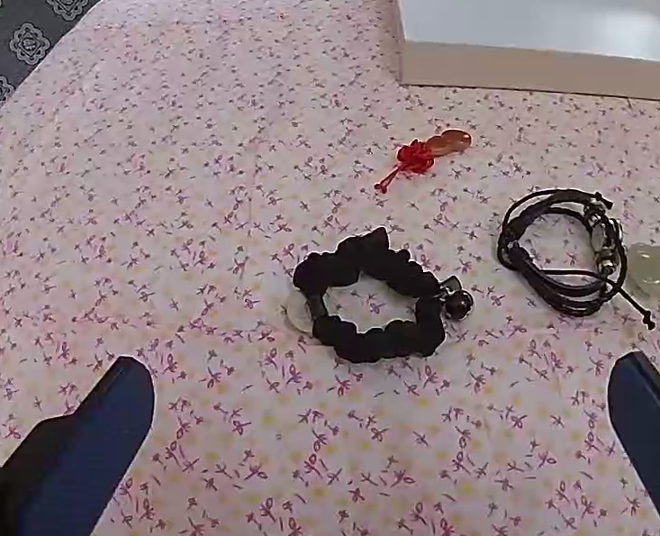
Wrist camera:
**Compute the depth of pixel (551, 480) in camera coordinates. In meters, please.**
0.190

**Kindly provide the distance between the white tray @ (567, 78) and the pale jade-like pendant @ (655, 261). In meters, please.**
0.162

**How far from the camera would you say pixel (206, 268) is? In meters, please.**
0.261

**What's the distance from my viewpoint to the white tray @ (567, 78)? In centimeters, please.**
34.3

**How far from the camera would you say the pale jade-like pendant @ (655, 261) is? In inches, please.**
9.6

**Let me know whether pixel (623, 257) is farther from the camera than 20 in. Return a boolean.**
False

